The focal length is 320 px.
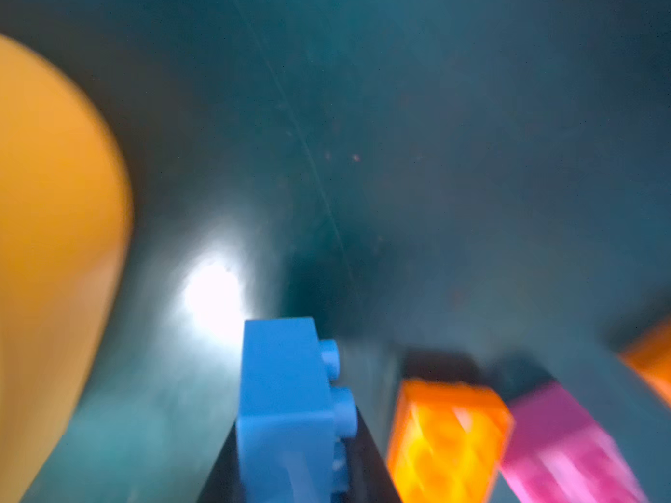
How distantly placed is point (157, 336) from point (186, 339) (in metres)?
0.01

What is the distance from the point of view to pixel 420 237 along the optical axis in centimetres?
10.9

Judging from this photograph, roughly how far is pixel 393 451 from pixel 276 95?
124 mm

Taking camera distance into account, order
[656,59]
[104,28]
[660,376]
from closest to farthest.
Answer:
1. [104,28]
2. [656,59]
3. [660,376]

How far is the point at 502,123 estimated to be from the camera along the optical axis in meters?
0.10

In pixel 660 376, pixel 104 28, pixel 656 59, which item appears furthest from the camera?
pixel 660 376

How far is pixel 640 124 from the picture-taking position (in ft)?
0.34

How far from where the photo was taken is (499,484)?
148mm

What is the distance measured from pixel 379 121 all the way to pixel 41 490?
0.654 feet

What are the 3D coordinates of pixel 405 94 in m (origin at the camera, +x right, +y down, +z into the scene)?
(0.019, -0.042, 0.095)

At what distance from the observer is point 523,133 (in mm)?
102

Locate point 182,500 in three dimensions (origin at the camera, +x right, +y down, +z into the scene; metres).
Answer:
(-0.068, 0.102, 0.137)

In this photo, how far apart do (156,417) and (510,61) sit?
0.538ft

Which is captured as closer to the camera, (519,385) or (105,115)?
(105,115)

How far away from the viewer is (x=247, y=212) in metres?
0.10

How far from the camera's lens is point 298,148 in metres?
0.10

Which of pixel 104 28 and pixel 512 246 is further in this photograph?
pixel 512 246

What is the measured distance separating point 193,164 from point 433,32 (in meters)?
0.08

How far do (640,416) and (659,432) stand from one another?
11mm

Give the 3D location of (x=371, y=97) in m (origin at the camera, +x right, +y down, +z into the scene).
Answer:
(0.010, -0.041, 0.094)

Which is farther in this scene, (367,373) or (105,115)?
(367,373)

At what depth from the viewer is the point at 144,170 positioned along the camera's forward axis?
9.1 centimetres

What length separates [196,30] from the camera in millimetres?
82
